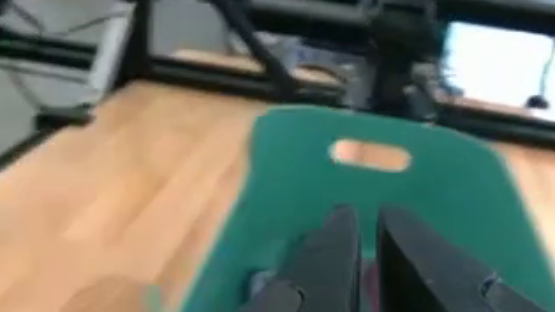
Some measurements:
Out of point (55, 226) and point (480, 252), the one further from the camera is point (55, 226).
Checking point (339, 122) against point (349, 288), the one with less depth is point (349, 288).
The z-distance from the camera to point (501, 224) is fourteen inches.
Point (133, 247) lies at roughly eighteen inches from the camera.
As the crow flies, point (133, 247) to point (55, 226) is three inches.
